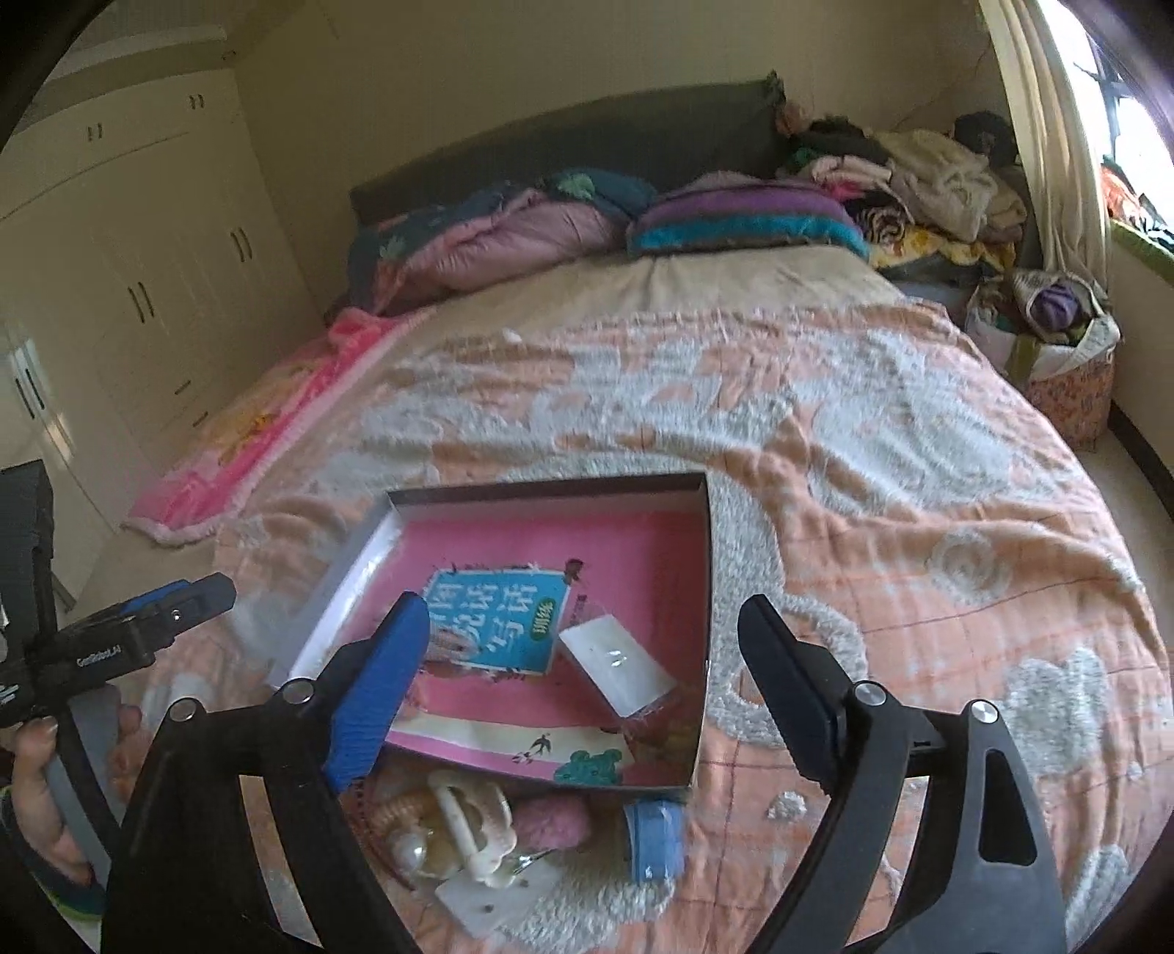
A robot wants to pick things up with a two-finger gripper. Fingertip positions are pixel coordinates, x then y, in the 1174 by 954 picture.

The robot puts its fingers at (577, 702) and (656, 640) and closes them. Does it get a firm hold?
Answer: Yes

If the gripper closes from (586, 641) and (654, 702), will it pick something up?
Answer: No

